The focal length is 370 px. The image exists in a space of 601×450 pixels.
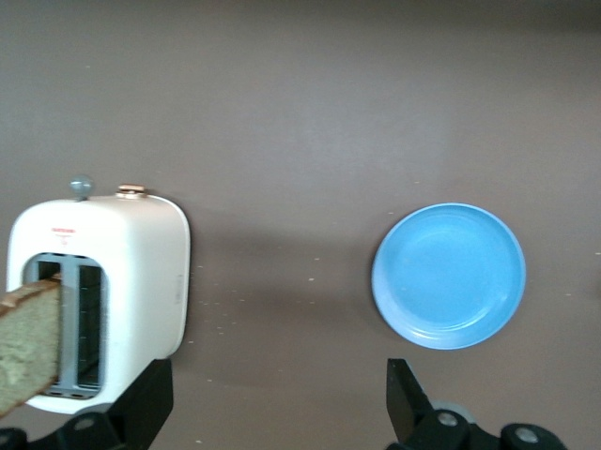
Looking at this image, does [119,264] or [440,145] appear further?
[440,145]

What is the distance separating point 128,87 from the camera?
1.610 ft

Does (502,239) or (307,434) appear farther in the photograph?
(307,434)

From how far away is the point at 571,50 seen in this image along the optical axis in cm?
46.2

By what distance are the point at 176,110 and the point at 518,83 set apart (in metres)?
0.454

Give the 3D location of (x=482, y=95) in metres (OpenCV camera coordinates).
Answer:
(0.234, -0.176, 0.473)

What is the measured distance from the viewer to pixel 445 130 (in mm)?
480

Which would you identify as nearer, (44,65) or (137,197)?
(137,197)

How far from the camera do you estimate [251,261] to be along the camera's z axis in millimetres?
511

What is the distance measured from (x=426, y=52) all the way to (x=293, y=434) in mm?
569

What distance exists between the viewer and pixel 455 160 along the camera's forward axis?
484mm

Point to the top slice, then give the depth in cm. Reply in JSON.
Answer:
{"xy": [27, 348], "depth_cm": 33.5}

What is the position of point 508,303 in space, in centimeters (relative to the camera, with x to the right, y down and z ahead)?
(27.3, 9.9, 48.2)

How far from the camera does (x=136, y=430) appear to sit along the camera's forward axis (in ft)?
0.389

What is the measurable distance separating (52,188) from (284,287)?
1.171 ft

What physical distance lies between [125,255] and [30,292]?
88 millimetres

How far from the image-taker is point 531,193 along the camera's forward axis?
484 mm

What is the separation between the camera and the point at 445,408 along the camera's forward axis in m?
0.523
